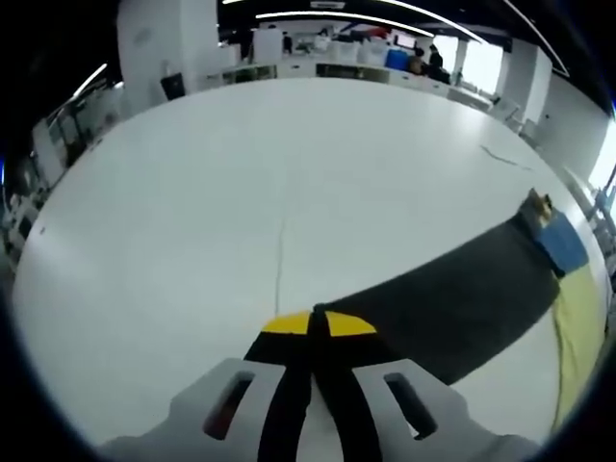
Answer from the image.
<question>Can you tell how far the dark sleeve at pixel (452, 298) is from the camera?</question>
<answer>127 millimetres</answer>
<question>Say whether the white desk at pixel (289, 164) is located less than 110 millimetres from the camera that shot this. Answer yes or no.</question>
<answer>No</answer>
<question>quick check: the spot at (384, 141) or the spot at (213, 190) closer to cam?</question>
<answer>The spot at (213, 190)</answer>
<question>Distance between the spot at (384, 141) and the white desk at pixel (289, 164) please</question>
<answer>162 millimetres</answer>
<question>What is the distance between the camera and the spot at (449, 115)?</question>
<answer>483 millimetres</answer>
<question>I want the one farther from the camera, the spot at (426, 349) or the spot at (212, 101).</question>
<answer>The spot at (212, 101)</answer>
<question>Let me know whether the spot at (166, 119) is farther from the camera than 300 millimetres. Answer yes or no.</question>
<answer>Yes</answer>
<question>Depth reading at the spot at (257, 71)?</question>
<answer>2190 millimetres</answer>
